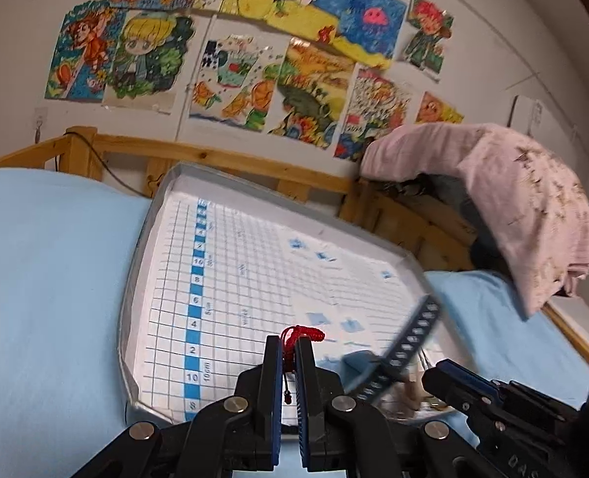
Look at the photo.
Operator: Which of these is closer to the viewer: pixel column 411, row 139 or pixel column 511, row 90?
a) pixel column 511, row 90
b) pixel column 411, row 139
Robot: b
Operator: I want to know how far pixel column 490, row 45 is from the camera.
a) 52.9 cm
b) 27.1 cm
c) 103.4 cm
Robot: c
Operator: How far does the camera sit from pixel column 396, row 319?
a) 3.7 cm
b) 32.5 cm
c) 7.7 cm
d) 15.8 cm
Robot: b
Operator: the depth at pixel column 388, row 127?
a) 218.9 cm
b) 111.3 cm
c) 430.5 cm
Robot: b
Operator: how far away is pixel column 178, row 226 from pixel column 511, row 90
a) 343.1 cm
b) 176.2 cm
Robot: b
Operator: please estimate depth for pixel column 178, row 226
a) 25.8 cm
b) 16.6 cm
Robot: a
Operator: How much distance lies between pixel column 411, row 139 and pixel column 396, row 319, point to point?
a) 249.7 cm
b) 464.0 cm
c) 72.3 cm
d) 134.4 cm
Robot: c
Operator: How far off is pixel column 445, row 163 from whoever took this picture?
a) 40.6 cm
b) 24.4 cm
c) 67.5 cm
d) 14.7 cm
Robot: c
